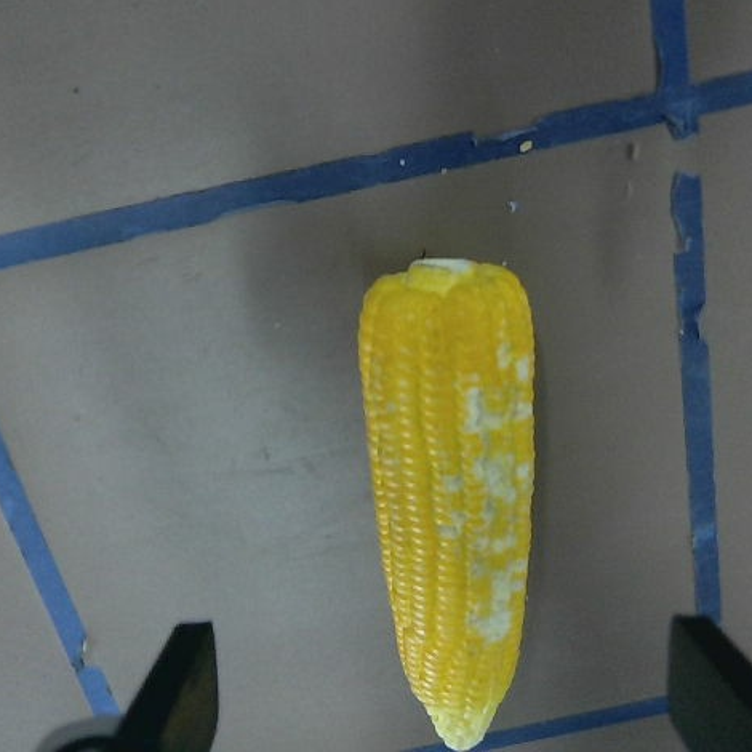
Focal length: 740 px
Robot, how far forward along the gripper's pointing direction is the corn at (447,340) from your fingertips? 4.5 centimetres.
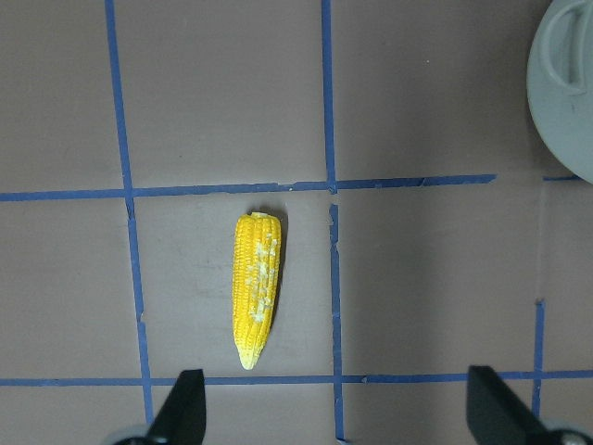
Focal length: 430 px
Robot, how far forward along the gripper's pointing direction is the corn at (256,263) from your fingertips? 29.8 centimetres.
